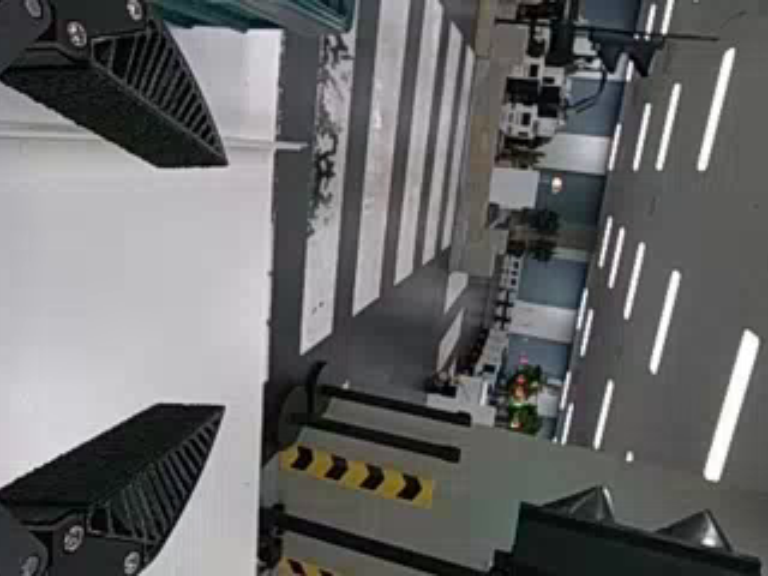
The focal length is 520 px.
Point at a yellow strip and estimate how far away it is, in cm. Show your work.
Pixel: (409, 488)
Edge pixels: (281, 456), (432, 495)
Size in the image = sqrt((432 - 281)^2 + (495 - 456)^2) = 156 px
Real size: about 78.5 cm
Depth = focal length * real size / size in the image = 520 * 78.5 / 156 = 261.7 cm
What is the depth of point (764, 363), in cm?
344.1
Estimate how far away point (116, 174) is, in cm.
41.5
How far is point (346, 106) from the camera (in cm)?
269.1
